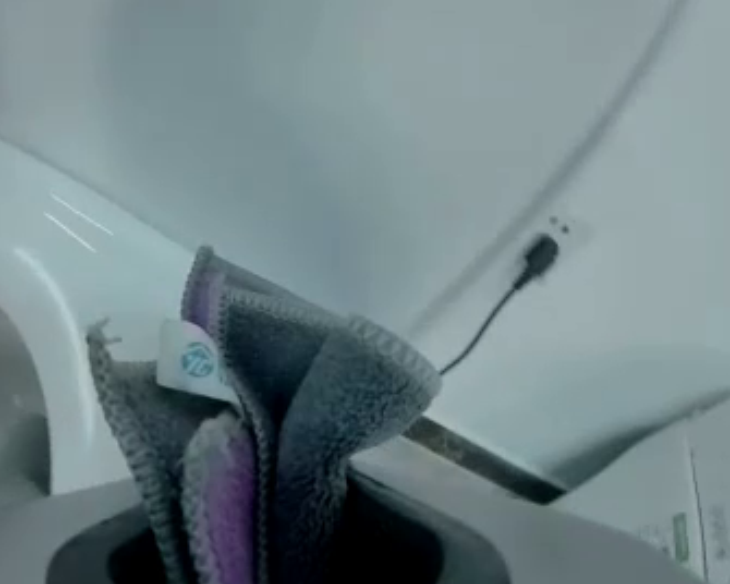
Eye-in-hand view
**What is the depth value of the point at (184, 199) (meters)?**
0.115 m

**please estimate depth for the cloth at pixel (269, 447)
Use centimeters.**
7.4 cm

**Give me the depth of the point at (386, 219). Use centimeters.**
10.3 cm

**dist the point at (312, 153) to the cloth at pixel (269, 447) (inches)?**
3.3 in

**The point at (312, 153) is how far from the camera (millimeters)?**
95 mm

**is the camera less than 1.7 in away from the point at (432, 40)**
Nope

